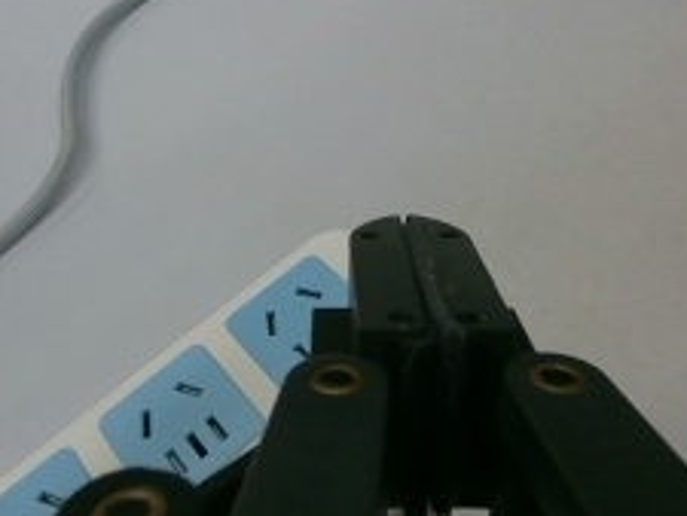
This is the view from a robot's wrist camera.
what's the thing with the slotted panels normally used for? It's used to plug in several electrical devices at once.
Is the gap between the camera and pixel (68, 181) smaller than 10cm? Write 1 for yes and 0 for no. 0
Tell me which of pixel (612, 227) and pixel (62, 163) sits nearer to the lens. pixel (612, 227)
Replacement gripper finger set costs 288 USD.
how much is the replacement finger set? 288 USD
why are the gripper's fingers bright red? They aren't red, the gripper's fingers are black.
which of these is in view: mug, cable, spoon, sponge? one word Cable
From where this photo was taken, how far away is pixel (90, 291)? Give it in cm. 24.2
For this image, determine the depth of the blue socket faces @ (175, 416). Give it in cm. 17.8
